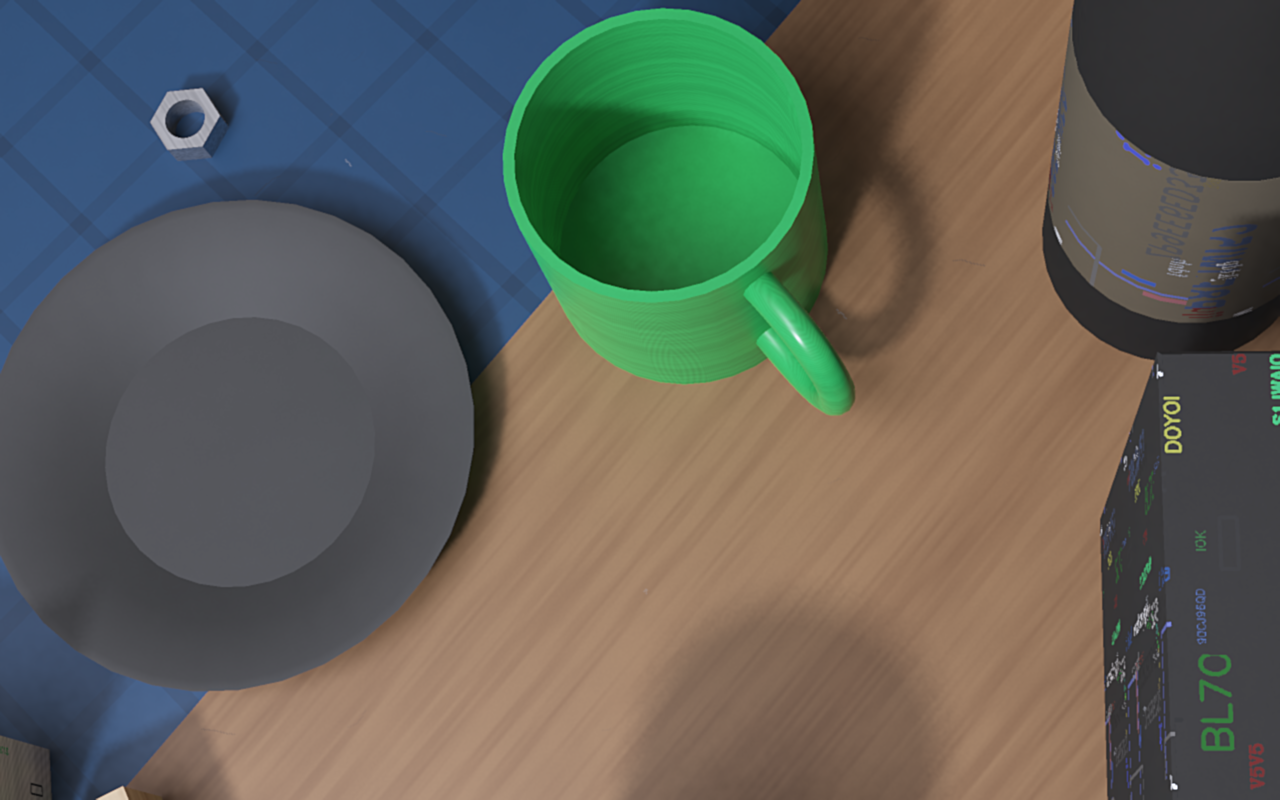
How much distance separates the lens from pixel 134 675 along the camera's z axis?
0.648 metres

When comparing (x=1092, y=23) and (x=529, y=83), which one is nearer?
(x=1092, y=23)

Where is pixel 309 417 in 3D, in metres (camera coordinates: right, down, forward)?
(-0.099, 0.005, 0.676)

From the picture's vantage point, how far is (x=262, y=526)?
669mm

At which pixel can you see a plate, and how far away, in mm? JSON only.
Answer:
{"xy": [230, 445], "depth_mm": 677}

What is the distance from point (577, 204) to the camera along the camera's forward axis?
0.682m

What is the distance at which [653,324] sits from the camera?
2.000ft

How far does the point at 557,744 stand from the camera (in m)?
0.645

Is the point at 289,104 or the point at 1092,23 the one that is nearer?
the point at 1092,23

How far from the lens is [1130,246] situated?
22.49 inches

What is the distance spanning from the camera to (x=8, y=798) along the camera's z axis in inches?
24.73

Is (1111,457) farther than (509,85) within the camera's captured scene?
No

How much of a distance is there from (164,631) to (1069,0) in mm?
328

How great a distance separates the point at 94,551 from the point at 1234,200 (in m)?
0.345

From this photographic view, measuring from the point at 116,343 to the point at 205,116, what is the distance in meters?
0.076

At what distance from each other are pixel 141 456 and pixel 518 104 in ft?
0.549

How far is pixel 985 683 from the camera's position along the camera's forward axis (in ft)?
2.082

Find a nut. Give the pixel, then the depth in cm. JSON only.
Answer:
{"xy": [181, 108], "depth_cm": 70.7}

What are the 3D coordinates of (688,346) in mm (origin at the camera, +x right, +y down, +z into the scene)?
(14, -15, 630)
